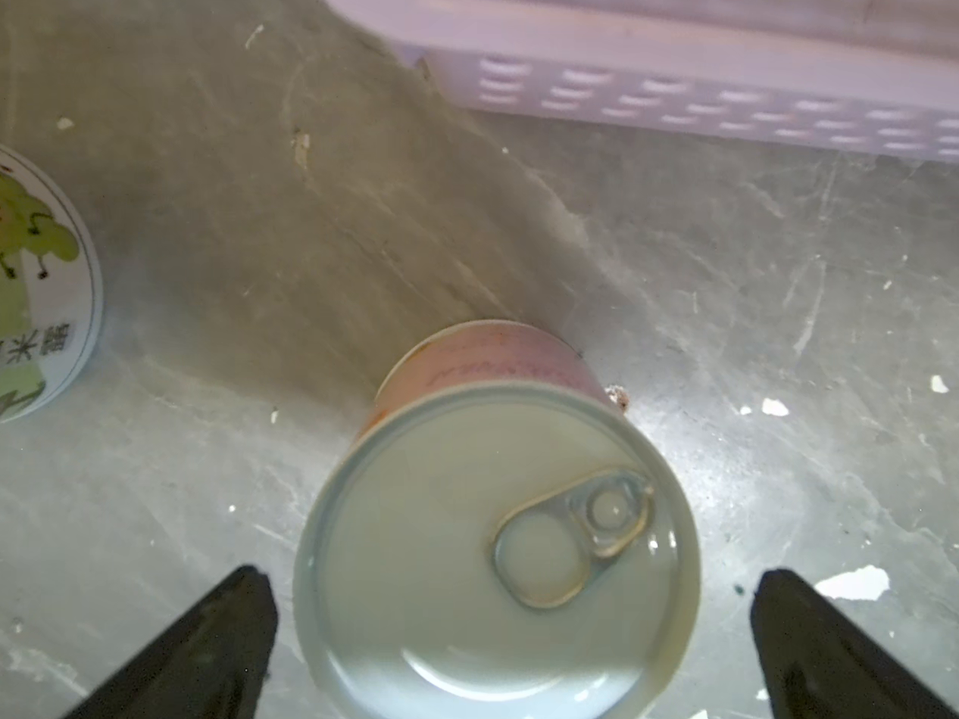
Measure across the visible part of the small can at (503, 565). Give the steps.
Actual size ≈ 7.5 cm
Edge pixels: (336, 470), (678, 665)
Size in the image = sqrt((678 - 336)^2 + (665 - 470)^2) = 394 px
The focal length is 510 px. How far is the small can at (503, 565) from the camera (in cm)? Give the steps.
Depth = focal length * actual size / size in the image = 510 * 7.5 / 394 = 9.7 cm
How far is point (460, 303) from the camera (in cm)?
14.8
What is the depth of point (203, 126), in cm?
13.6
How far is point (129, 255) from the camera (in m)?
0.140
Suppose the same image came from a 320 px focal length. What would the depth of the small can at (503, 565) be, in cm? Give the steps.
Depth = focal length * actual size / size in the image = 320 * 7.5 / 394 = 6.1 cm
